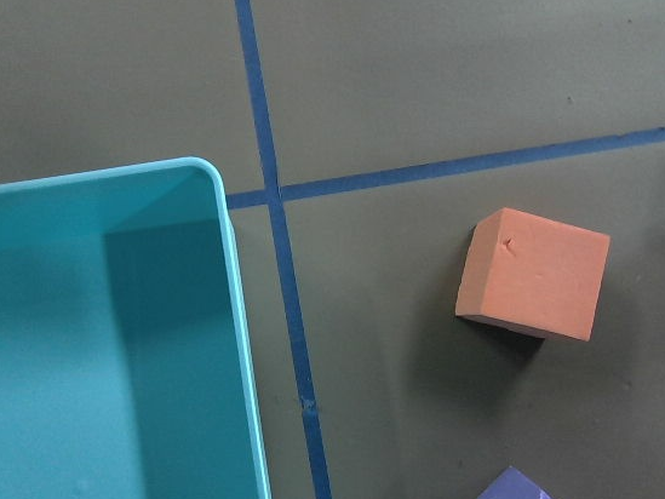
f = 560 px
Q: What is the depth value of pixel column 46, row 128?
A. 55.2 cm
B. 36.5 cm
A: B
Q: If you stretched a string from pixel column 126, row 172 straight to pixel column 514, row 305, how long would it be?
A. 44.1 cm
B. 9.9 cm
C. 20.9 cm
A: C
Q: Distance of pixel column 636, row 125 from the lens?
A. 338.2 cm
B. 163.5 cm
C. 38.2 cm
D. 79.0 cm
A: C
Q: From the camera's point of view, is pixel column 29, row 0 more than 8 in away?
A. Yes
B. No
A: A
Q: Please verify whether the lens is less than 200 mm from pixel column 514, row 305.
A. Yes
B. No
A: B
